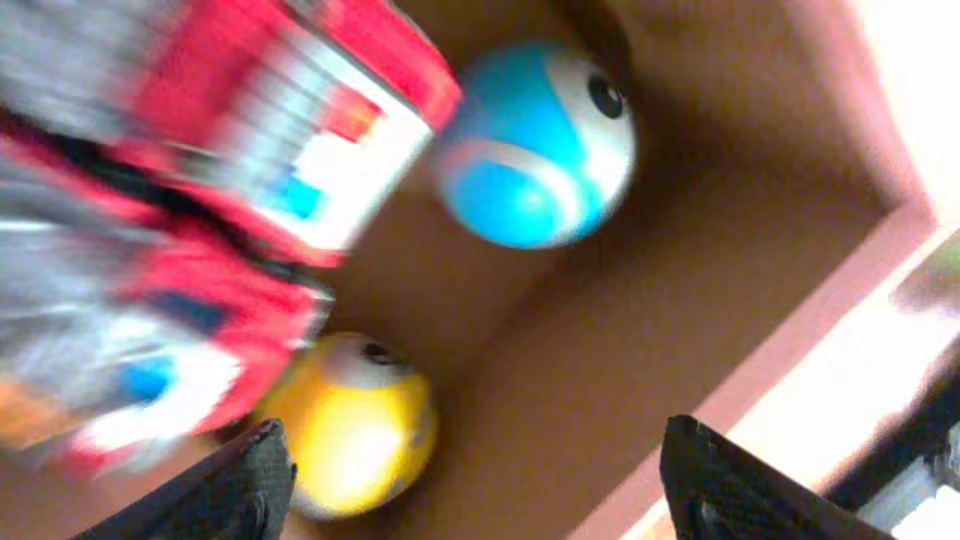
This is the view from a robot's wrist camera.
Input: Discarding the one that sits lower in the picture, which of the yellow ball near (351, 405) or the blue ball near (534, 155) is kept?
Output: the blue ball
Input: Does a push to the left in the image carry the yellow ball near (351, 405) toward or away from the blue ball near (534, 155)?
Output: away from
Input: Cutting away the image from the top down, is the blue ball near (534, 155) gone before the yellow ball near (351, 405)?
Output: yes
